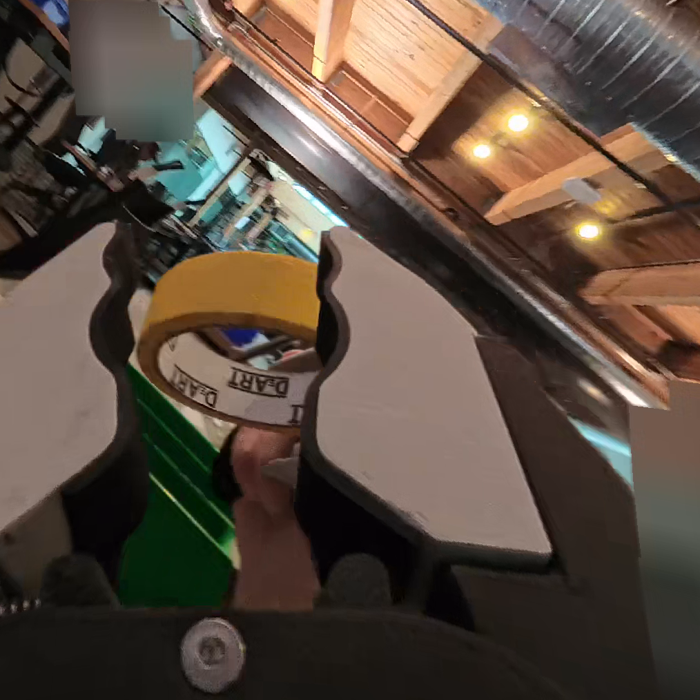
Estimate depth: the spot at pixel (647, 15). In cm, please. 226.6 cm
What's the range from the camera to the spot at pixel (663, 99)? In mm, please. 2409 mm
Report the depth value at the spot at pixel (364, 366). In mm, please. 90 mm
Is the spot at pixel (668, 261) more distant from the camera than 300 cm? Yes
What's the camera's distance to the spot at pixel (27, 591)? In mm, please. 63 mm
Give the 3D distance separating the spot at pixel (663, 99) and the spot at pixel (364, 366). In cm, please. 280.4 cm
